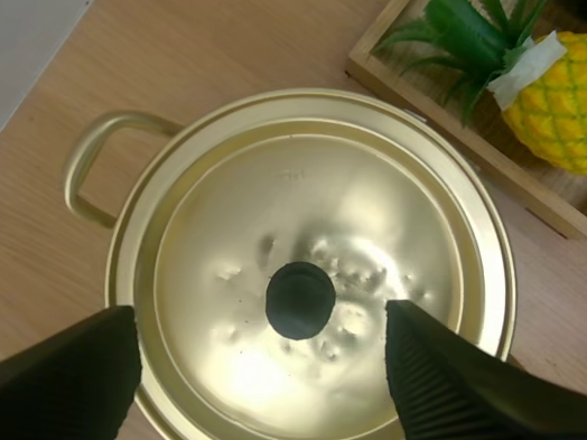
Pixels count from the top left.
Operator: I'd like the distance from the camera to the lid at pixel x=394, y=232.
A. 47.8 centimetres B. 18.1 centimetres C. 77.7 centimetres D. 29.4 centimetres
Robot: B.
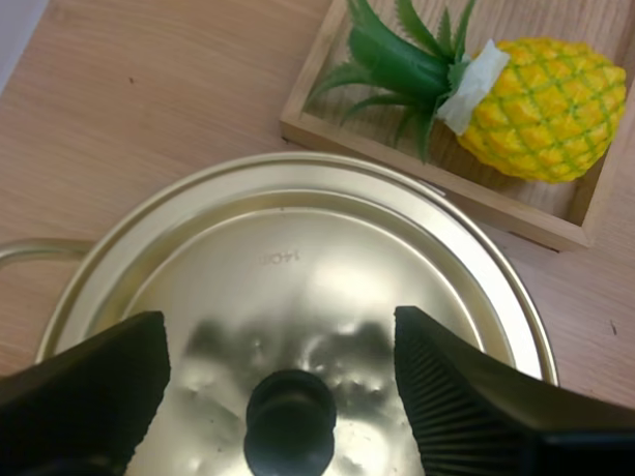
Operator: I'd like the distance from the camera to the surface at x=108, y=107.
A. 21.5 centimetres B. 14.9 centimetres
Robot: A.
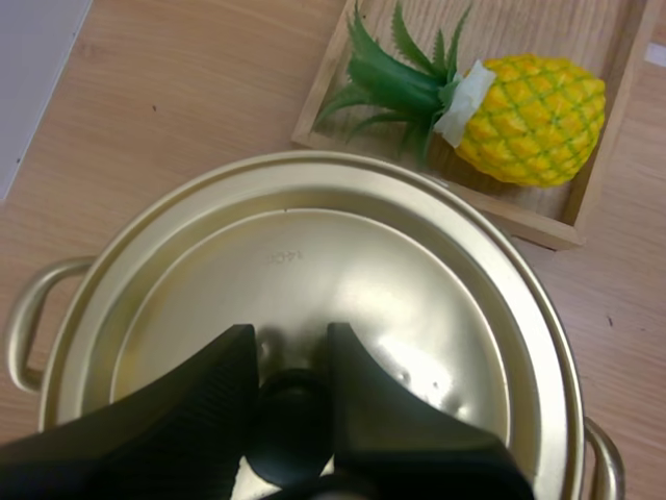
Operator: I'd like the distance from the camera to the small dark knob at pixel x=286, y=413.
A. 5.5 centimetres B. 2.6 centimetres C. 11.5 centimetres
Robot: C.
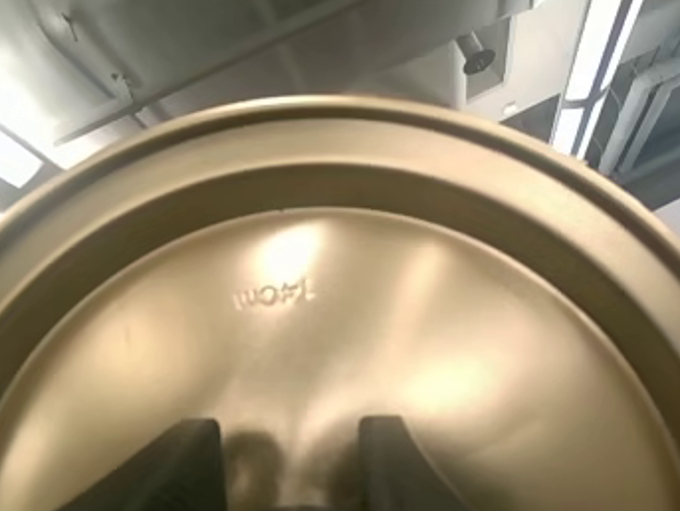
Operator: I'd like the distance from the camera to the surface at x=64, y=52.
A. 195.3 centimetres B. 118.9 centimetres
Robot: A.
